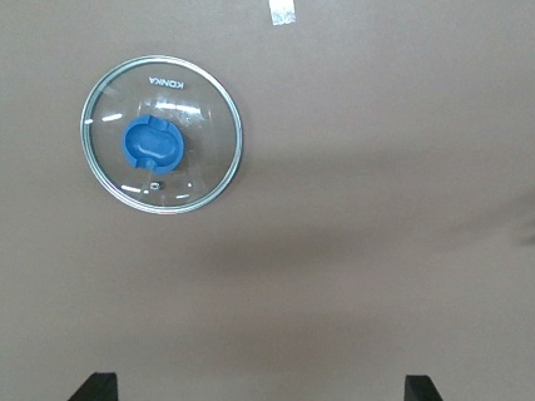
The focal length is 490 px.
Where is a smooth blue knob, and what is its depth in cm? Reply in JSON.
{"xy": [153, 144], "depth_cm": 49.2}
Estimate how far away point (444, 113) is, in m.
0.534
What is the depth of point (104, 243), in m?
0.562
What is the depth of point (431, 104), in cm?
53.1
